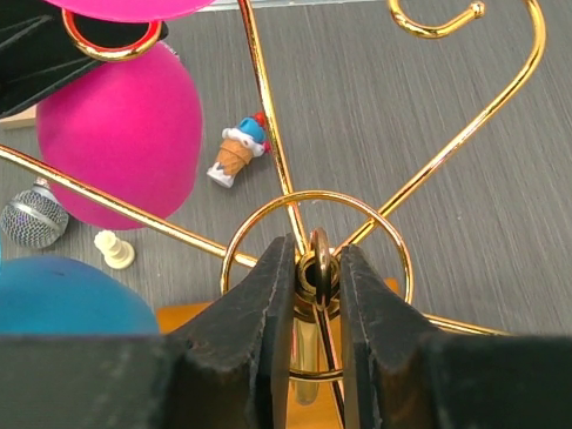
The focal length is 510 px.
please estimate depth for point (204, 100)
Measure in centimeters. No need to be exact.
54 centimeters
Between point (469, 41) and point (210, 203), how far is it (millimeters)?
356 millimeters
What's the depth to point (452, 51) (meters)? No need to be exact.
0.57 meters
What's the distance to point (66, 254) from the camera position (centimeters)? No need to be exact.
48 centimeters
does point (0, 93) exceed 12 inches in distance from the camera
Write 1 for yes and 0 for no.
0
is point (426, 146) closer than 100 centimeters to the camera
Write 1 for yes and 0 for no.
1
